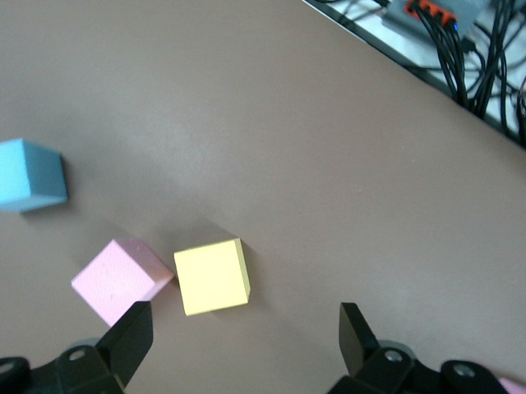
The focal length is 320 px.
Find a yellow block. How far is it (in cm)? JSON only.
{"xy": [212, 277], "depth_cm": 30.4}
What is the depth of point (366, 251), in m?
0.366
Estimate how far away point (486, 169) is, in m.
0.373
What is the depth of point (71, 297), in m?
0.366
